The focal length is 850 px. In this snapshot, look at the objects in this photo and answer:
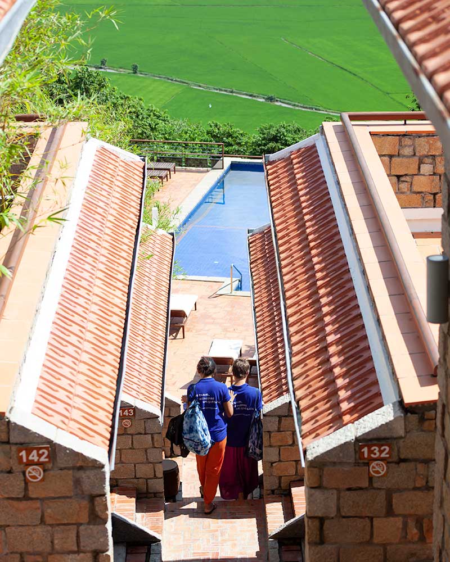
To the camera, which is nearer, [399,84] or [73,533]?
[73,533]

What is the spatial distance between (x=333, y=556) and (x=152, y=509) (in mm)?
3366

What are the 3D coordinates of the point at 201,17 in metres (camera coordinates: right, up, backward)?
(-1.92, 21.66, -69.62)

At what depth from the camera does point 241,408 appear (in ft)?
31.2

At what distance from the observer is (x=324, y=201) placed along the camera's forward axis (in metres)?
10.9

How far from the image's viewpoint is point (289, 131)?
3619 centimetres

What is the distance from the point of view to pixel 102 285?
950 centimetres

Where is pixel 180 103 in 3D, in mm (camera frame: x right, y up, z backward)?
(-2730, 10836, -51719)

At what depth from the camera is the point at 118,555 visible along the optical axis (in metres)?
8.72

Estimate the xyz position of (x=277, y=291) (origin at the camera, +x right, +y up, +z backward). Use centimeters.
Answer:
(77, -16, -1245)

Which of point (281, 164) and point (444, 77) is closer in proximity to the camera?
point (444, 77)

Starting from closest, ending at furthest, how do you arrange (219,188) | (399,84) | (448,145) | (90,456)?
(448,145), (90,456), (219,188), (399,84)

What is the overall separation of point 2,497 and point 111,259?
13.3 ft

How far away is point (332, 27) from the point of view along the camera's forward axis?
65.9 meters

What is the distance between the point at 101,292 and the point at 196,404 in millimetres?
1612

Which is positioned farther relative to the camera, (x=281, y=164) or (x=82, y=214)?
(x=281, y=164)

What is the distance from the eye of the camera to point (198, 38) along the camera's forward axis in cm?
6456

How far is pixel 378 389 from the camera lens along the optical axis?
6.93 meters

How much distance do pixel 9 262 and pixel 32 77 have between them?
190 centimetres

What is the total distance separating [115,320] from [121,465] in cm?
205

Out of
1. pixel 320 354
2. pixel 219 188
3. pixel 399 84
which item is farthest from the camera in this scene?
pixel 399 84

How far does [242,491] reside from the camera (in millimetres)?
10359

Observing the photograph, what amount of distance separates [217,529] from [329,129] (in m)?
5.76
